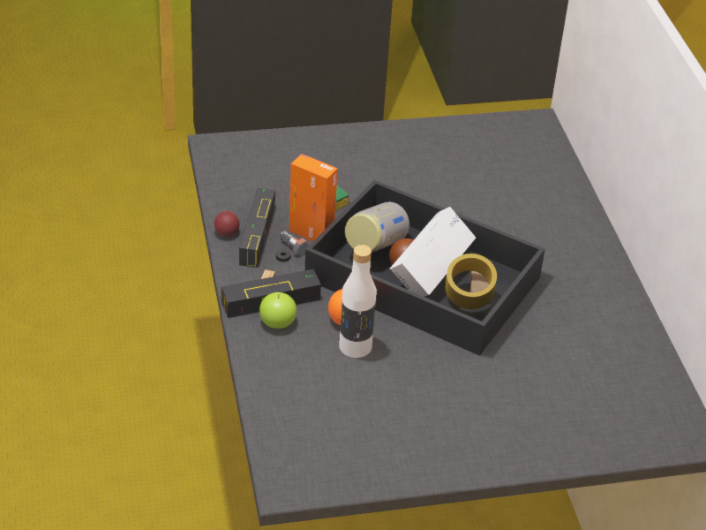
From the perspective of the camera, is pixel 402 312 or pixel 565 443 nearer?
pixel 565 443

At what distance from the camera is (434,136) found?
10.617 ft

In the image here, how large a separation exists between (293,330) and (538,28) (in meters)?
2.08

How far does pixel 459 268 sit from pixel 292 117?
1.72m

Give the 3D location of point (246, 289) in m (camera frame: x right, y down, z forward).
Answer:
(-0.198, 0.045, 2.770)

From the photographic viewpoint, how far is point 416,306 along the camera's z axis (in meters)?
2.74

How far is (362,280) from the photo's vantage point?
8.534 ft

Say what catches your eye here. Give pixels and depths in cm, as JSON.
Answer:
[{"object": "bottle", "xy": [358, 306], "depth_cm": 262.4}]

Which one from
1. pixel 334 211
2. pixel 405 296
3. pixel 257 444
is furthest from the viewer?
pixel 334 211

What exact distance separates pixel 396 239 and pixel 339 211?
17.9 cm

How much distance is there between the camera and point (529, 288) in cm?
286.1

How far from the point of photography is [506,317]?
2.79 m

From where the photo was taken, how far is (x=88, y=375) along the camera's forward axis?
12.115ft

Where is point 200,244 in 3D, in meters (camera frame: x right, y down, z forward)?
(-0.420, -0.057, 4.094)

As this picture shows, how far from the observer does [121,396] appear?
364.6 cm

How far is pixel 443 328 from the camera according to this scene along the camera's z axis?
2.73 meters

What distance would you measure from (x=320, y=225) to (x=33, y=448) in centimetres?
104.3

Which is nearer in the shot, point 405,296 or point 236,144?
point 405,296
